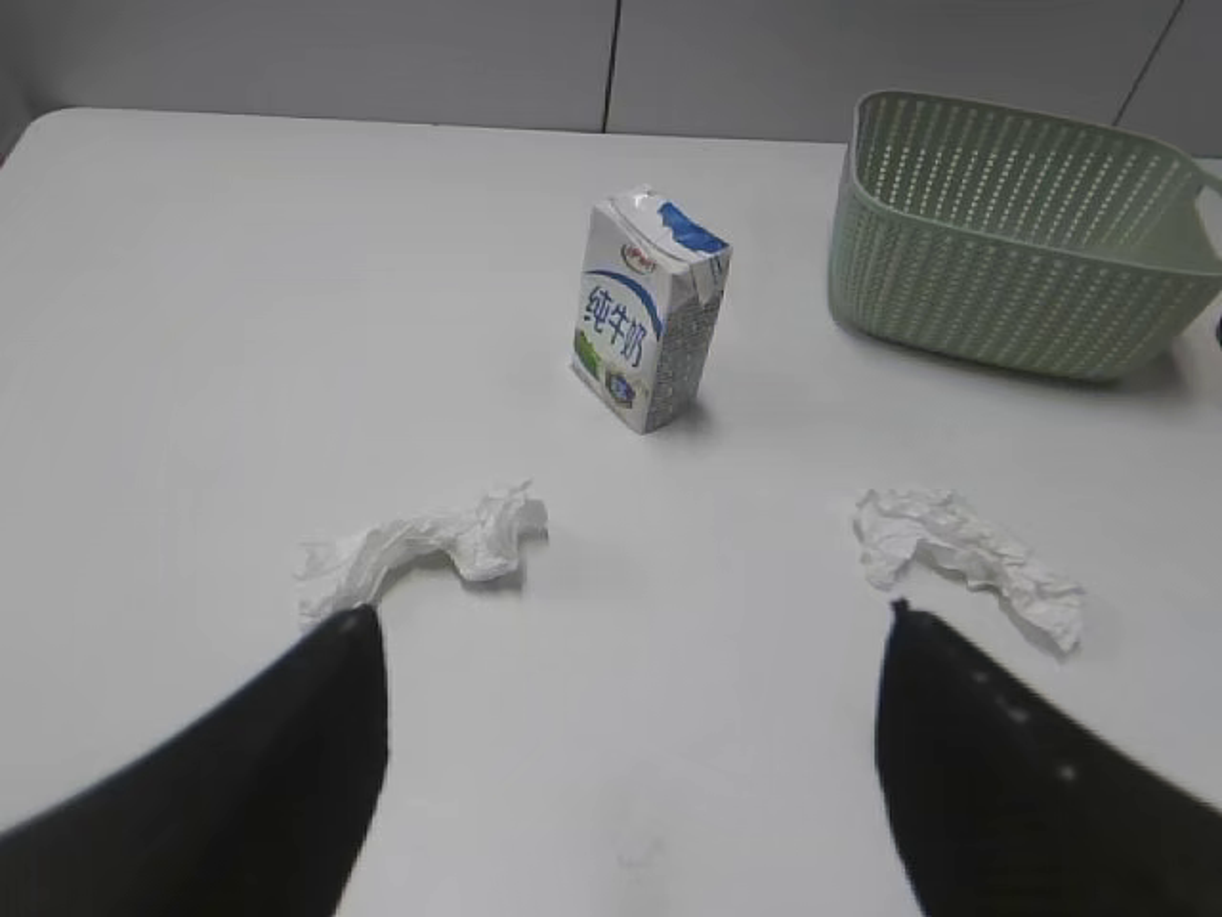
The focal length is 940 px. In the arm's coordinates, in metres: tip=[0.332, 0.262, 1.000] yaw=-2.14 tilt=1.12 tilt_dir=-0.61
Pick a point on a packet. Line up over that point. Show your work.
Packet: pixel (650, 312)
Spot straight below the gripper: below the picture
Gap right in the picture ≈ 0.026 m
Gap up in the picture ≈ 0.269 m
Picture right, in the arm's axes = (cos(yaw), sin(yaw)) = (cos(-2.14), sin(-2.14)) = (-0.539, -0.842)
Picture up, in the arm's axes = (-sin(yaw), cos(yaw)) = (0.842, -0.539)
Move = gap right × picture right + gap up × picture up = 0.026 × (-0.539, -0.842) + 0.269 × (0.842, -0.539) = (0.212, -0.167) m
Goal = tip + move = (0.332, 0.262) + (0.212, -0.167) = (0.544, 0.095) m
Length of the move = √(0.212² + (-0.167)²) = 0.270 m
Already lined up (within 0.02 m)? 0.270 ≥ 0.02, so no
